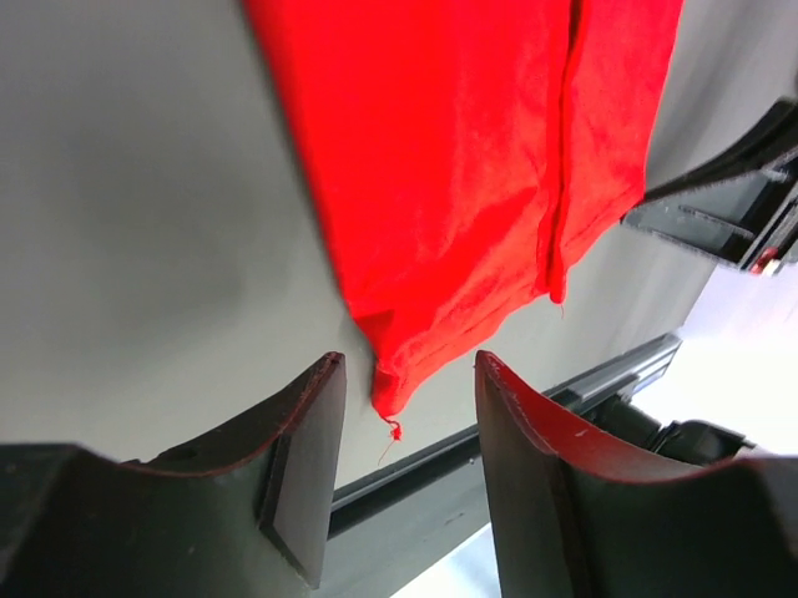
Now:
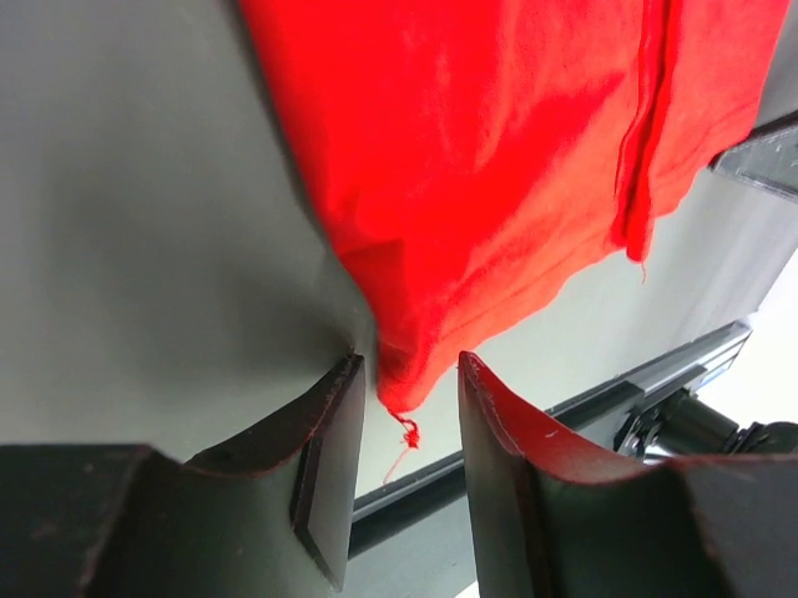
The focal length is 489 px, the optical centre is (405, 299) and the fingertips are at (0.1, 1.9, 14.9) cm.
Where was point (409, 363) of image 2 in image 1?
[395, 382]
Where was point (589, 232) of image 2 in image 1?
[519, 285]
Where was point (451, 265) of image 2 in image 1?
[424, 320]
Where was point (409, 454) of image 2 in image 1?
[394, 445]
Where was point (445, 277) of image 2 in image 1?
[420, 327]
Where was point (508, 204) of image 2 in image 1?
[460, 277]
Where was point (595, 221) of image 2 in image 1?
[523, 277]
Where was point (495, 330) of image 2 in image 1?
[453, 356]
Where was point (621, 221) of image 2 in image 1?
[543, 275]
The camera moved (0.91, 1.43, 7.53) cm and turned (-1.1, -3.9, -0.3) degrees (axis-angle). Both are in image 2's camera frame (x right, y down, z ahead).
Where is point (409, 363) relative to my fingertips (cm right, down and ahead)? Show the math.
Same point in image 1: (395, 382)
Lens distortion: small
Corrected for the turn = (395, 382) rotated by (1.1, 3.9, 0.3) degrees = (428, 372)
Disparity in x = 428 - 409 = 19 px
Pixels from centre = 428 - 405 = 23 px
Depth = (focal length · move right - pixels from centre · move ahead) / disparity = (489 · 0.91 - 23 · 7.53) / 19 = (444.99 - 173.19) / 19 = 271.8 / 19 = 14.3 cm
Right of the camera = (x - centre x) · depth / focal length = (409 - 405) · 14.3 / 489 = 0.1 cm
Down from the camera = (y - centre y) · depth / focal length = (363 - 299) · 14.3 / 489 = 1.9 cm
Offset = (right, down, depth) - fingertips = (0.1, 1.9, 14.3) - (0.1, 1.9, 14.9) = (0.0, 0.0, -0.6) cm
Between the fingers? yes
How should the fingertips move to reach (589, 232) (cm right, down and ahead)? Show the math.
Same point in image 1: (519, 285)
Lens distortion: small
Corrected for the turn = (519, 285) rotated by (1.1, 3.9, 0.3) degrees = (555, 276)
Disparity in y = 276 - 232 = 44 px
Pixels from centre = 276 - 299 = -23 px
Depth = (focal length · move down - pixels from centre · move ahead) / disparity = (489 · 1.43 - (-23) · 7.53) / 44 = (699.27 - (-173.19)) / 44 = 872.46 / 44 = 19.8 cm
Right of the camera = (x - centre x) · depth / focal length = (589 - 405) · 19.8 / 489 = 7.5 cm
Down from the camera = (y - centre y) · depth / focal length = (232 - 299) · 19.8 / 489 = -2.7 cm
Offset = (right, down, depth) - fingertips = (7.5, -2.7, 19.8) - (0.1, 1.9, 14.9) = (7.4, -4.6, 4.9) cm
Between the fingers? no
